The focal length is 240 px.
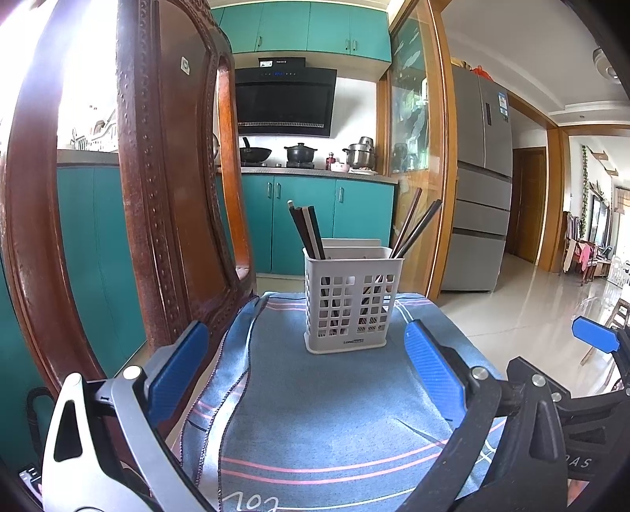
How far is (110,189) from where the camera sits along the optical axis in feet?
1.93

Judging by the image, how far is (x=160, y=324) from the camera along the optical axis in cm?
18.2

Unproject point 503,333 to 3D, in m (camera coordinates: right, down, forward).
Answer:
(1.245, 0.488, 1.082)

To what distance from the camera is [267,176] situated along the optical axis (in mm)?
1571

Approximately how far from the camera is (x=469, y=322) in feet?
4.05

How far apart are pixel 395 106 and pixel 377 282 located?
6.116ft

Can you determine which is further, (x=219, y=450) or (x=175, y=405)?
(x=219, y=450)

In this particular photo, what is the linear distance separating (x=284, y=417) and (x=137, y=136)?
0.32 meters

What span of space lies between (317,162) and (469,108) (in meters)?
1.37

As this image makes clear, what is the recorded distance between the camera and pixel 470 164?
1.37 meters

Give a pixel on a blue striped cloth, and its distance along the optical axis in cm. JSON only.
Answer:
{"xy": [323, 394], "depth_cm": 27.3}

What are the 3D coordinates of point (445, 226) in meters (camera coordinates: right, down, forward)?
(0.769, -0.160, 1.158)

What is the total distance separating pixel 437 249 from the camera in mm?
1062

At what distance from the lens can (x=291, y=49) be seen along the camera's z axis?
1.36 meters

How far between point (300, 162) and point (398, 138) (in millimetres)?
778

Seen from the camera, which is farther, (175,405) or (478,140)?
(478,140)

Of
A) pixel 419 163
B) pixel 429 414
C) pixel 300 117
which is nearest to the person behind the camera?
pixel 429 414

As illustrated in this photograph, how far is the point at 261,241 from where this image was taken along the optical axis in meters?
1.70

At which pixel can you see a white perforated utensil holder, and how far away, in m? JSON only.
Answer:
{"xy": [352, 301], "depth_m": 0.342}
